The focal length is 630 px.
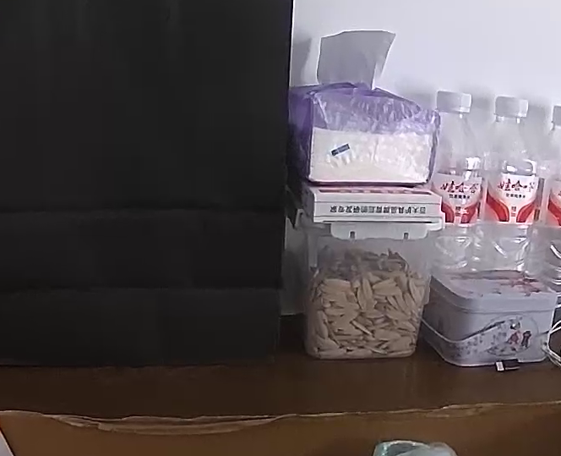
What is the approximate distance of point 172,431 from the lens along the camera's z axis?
0.294m

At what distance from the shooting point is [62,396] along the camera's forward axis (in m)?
0.453

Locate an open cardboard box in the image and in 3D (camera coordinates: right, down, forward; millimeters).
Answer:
(287,441), at (3, 105, 300)

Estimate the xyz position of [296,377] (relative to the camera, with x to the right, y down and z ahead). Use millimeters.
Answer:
(12, 118, 492)

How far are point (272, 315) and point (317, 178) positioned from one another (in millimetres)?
119

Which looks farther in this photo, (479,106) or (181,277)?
(479,106)

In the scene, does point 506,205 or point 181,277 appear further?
point 506,205

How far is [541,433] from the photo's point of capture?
31.5 centimetres

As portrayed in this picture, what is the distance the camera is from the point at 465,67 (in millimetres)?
596

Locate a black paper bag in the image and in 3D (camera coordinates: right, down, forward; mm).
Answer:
[130, 154], at (-114, -58, 473)

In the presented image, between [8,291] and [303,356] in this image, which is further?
[303,356]

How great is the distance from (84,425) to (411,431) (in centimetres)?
16.5

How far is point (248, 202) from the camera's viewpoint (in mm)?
483

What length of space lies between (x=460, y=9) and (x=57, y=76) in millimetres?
379

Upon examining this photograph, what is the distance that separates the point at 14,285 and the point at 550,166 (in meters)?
0.510

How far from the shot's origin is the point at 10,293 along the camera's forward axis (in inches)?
19.06

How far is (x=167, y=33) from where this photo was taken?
1.507 ft

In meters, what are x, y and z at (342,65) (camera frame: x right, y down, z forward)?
(0.050, -0.138, 0.519)

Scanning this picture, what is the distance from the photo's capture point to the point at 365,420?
0.302m
